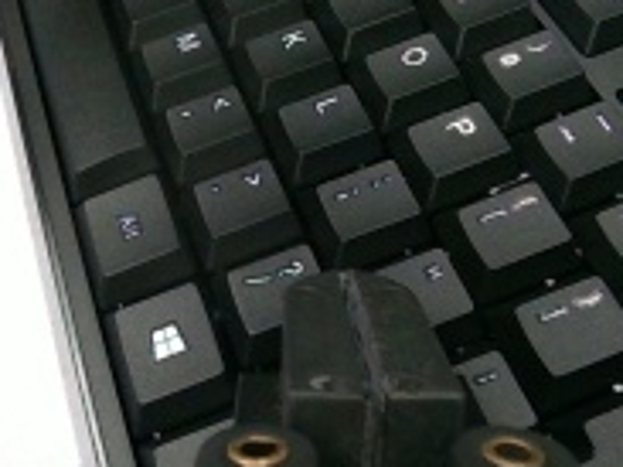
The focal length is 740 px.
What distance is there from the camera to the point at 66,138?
142 mm

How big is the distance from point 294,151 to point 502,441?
0.245 feet

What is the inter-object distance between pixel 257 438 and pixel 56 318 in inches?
3.22

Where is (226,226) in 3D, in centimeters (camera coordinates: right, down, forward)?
(-1.5, -0.1, 12.5)

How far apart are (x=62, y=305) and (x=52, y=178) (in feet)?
0.088

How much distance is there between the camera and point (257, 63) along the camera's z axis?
144 mm

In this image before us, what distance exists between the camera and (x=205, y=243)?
12.7 centimetres

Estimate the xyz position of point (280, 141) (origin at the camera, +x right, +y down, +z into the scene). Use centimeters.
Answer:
(-0.6, -1.7, 13.6)

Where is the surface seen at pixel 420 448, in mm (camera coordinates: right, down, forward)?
(10, 21, 71)

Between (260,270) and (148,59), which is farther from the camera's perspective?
(148,59)

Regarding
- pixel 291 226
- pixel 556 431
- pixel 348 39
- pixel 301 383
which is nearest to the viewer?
pixel 301 383

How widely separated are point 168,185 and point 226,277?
0.025 m

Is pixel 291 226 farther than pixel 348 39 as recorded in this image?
No

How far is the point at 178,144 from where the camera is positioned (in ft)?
0.445

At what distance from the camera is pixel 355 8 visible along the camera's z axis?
14.9 cm

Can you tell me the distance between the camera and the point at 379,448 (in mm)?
71

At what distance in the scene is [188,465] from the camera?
99mm

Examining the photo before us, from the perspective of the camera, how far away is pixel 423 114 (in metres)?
0.137

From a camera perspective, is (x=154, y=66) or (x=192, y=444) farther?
(x=154, y=66)

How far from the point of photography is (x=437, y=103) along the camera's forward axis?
13.8cm

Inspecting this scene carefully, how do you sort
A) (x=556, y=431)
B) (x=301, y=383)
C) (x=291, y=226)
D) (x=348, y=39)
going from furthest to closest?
(x=348, y=39), (x=291, y=226), (x=556, y=431), (x=301, y=383)

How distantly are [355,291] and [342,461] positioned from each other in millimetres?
25

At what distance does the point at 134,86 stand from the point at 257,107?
27mm
